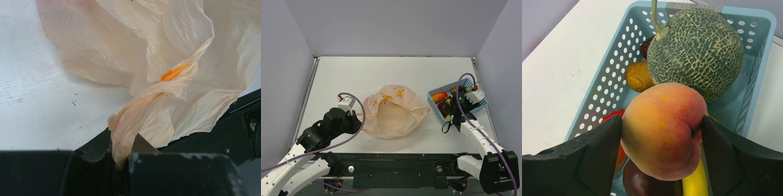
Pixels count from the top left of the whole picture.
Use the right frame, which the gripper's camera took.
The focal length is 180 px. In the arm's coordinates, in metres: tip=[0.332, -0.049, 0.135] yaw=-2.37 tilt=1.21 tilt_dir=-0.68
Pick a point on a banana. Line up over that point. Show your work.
Banana: pixel (695, 184)
Going straight down, the gripper lands at: (661, 119)
Offset right in the picture ≈ 0.014 m
Offset up in the picture ≈ -0.061 m
Picture right, in the arm's axes = (cos(yaw), sin(yaw)) = (cos(-2.37), sin(-2.37)) = (-0.717, -0.697)
Picture up, in the arm's axes = (-sin(yaw), cos(yaw)) = (0.697, -0.717)
Move = offset right × picture right + offset up × picture up = 0.014 × (-0.717, -0.697) + (-0.061) × (0.697, -0.717) = (-0.053, 0.034) m
Goal = tip + move = (0.332, -0.049) + (-0.053, 0.034) = (0.279, -0.015) m
Distance to move = √((-0.053)² + 0.034²) = 0.063 m
Already lined up (within 0.02 m)? 0.063 ≥ 0.02, so no
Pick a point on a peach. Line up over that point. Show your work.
Peach: pixel (662, 122)
Going straight down, the gripper lands at: (661, 119)
Offset right in the picture ≈ 0.011 m
Offset up in the picture ≈ -0.010 m
Picture right, in the arm's axes = (cos(yaw), sin(yaw)) = (cos(-2.37), sin(-2.37)) = (-0.717, -0.697)
Picture up, in the arm's axes = (-sin(yaw), cos(yaw)) = (0.697, -0.717)
Move = offset right × picture right + offset up × picture up = 0.011 × (-0.717, -0.697) + (-0.010) × (0.697, -0.717) = (-0.015, 0.000) m
Goal = tip + move = (0.332, -0.049) + (-0.015, 0.000) = (0.317, -0.049) m
Distance to move = √((-0.015)² + 0.000²) = 0.015 m
Already lined up (within 0.02 m)? 0.015 < 0.02, so yes
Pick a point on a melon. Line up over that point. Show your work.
Melon: pixel (697, 49)
Going straight down, the gripper lands at: (661, 119)
Offset right in the picture ≈ 0.033 m
Offset up in the picture ≈ 0.070 m
Picture right, in the arm's axes = (cos(yaw), sin(yaw)) = (cos(-2.37), sin(-2.37)) = (-0.717, -0.697)
Picture up, in the arm's axes = (-sin(yaw), cos(yaw)) = (0.697, -0.717)
Move = offset right × picture right + offset up × picture up = 0.033 × (-0.717, -0.697) + 0.070 × (0.697, -0.717) = (0.025, -0.073) m
Goal = tip + move = (0.332, -0.049) + (0.025, -0.073) = (0.357, -0.122) m
Distance to move = √(0.025² + (-0.073)²) = 0.077 m
Already lined up (within 0.02 m)? 0.077 ≥ 0.02, so no
